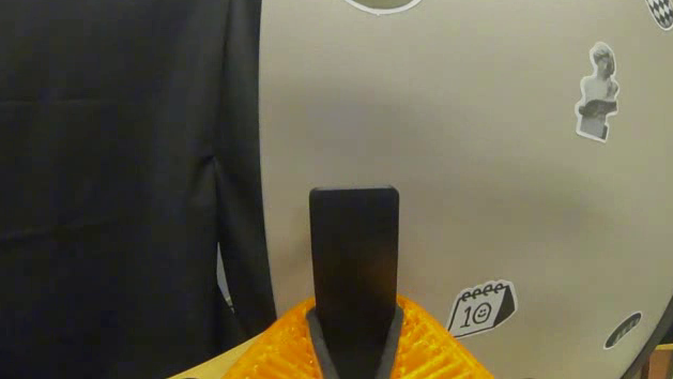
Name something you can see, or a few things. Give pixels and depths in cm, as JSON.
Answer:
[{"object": "stickered door", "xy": [506, 138], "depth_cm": 13.5}, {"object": "black handle", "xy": [353, 266], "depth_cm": 11.9}]

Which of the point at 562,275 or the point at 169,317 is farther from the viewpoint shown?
the point at 169,317

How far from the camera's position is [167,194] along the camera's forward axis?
3.367ft

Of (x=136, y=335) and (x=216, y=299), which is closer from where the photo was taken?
(x=136, y=335)

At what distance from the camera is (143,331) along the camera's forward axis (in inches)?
38.81

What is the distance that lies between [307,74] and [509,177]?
10.2 centimetres

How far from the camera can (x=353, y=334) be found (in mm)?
123

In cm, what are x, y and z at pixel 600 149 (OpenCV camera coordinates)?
(13.1, -1.9, 13.2)

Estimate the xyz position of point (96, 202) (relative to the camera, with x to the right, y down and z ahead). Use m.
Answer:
(-0.710, 0.065, 0.836)

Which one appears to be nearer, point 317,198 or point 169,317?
point 317,198

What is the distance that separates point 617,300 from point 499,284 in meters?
0.101

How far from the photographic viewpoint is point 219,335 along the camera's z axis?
127.5 centimetres

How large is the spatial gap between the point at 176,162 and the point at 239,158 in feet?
0.718

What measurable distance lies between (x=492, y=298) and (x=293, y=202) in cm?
11.3

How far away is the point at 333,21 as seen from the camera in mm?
127

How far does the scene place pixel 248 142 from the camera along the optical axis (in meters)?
1.038

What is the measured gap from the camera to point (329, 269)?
0.119m

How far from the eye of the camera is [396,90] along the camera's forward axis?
0.132 m
